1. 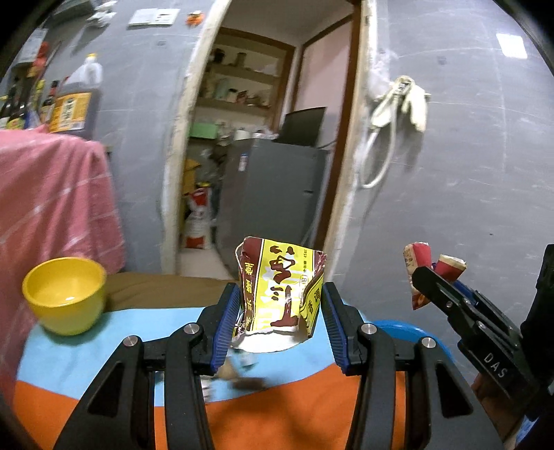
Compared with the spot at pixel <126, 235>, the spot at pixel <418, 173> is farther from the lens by 9.8 cm.
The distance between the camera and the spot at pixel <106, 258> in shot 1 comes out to 44.5 cm.
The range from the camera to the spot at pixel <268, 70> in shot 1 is 165.6 cm.
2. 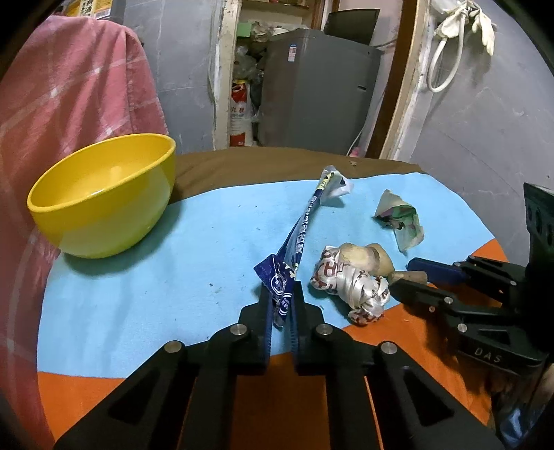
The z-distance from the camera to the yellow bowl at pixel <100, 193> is 8.2 cm.
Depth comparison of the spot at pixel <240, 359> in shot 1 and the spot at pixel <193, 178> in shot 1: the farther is the spot at pixel <193, 178> in shot 1.
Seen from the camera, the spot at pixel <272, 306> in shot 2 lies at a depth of 10.2 cm.
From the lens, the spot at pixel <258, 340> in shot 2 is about 7.3 cm away.
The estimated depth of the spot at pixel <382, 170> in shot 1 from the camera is 80.1 cm.
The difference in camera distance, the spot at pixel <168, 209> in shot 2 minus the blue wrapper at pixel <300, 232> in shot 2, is 4.5 cm.
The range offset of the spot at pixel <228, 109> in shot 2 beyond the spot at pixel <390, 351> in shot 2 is 47.2 cm.
